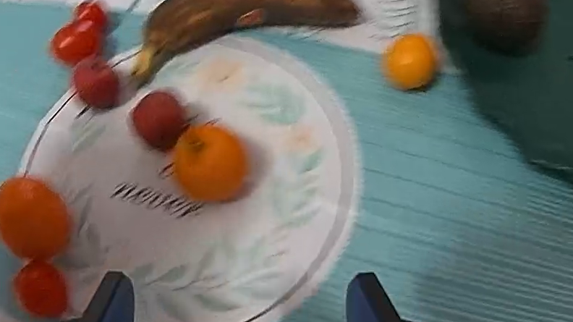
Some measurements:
> Working rightmost-first in the camera view, which should be grasped before the other, the orange near (211, 165) or the small red tomato near (39, 286)?
the orange
> If a wiper moved leftward across the whole photo, which would it pass later, the small red tomato near (39, 286) or the orange near (211, 165)?
the small red tomato
> Sliding the dark green scalloped plate near (553, 96) straight sideways out of the frame, which way is the shorter trip, right or left?
right
> If the image were flipped top to bottom before planning, on which side, left or right, would the dark green scalloped plate near (553, 96) appear?
right
> If objects in the photo were listed from top to bottom, which of the orange near (211, 165) or the small red tomato near (39, 286) would come earlier?
the orange
